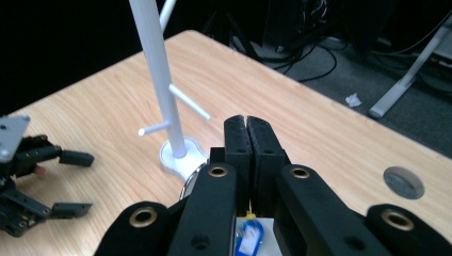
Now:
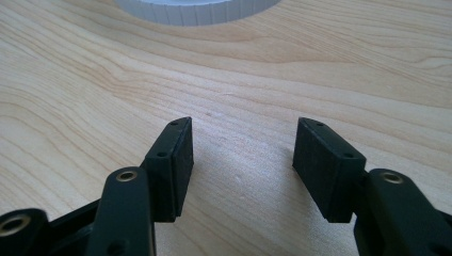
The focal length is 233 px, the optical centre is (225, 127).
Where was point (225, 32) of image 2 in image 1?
out of view
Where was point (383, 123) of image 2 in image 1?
out of view
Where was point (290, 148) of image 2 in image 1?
out of view
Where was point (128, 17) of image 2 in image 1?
out of view
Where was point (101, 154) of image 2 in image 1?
out of view
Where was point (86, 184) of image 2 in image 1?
out of view
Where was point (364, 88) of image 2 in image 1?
out of view
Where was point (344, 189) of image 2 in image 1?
on the gripper
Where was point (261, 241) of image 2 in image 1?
out of view
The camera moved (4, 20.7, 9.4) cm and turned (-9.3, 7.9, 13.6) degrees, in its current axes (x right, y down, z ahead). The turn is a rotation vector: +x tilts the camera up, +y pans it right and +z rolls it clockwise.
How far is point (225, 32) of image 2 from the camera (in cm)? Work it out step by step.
Same point in image 1: out of view, so can't triangulate
Depth by eye ≈ 15.6 cm
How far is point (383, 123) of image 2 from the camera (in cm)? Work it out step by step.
Same point in image 1: out of view, so can't triangulate
Depth by eye ≈ 11.7 cm
